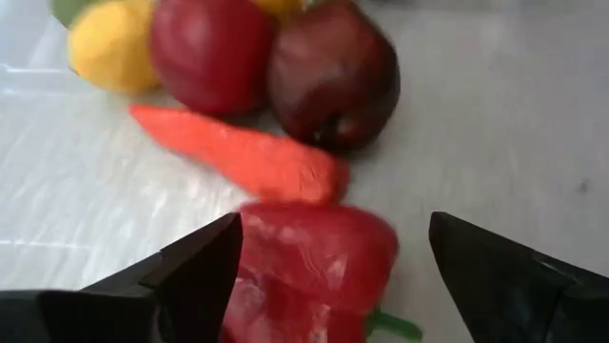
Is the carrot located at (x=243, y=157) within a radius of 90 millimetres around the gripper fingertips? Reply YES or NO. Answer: YES
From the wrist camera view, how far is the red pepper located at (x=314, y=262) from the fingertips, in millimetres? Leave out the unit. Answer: 14
